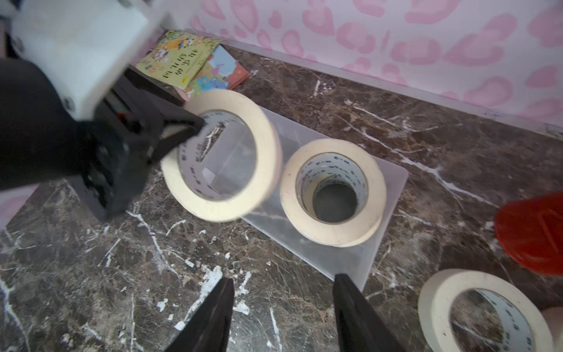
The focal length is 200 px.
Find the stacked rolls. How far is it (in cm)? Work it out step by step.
Location: (376, 195)
Endpoints: (321, 244), (346, 140)
Size in the image = sqrt((346 - 321)^2 + (244 - 140)^2) = 107 px
True size ≈ 11.7 cm
Distance from the camera = focal length * true size / size in the image = 200 * 11.7 / 107 = 21.9 cm
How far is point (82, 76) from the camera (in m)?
0.085
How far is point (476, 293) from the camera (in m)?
0.262
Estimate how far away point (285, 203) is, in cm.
22.7
